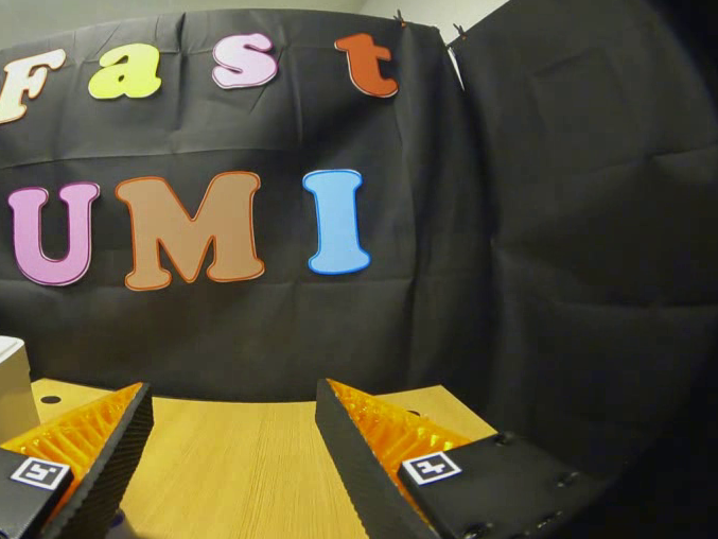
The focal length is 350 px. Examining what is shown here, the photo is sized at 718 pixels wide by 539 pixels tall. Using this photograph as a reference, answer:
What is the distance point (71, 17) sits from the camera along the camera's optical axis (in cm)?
81.8

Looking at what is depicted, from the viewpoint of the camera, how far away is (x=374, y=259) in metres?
0.872

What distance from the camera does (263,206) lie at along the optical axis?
0.801 meters

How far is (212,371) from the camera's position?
0.757m

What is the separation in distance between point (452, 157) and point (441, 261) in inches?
13.45

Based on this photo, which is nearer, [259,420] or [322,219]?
[259,420]

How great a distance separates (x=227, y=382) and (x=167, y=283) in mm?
315

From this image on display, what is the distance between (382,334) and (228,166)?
608mm

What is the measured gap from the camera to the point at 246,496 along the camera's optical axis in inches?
15.56

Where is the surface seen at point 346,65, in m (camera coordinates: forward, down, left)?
(0.913, -0.697, -0.025)

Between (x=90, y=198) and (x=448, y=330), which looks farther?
(x=448, y=330)

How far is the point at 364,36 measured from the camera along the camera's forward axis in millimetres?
955

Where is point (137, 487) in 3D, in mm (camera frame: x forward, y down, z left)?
(347, 389, 284)

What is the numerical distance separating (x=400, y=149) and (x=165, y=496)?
101.8 centimetres

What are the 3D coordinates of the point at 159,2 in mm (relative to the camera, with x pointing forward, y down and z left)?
(959, -1426, 729)

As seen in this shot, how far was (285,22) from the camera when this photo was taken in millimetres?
882

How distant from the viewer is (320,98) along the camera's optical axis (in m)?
0.870

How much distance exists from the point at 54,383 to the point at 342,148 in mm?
1071

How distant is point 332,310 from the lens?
0.838 metres

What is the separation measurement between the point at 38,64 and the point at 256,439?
4.530 ft

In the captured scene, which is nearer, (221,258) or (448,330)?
(221,258)
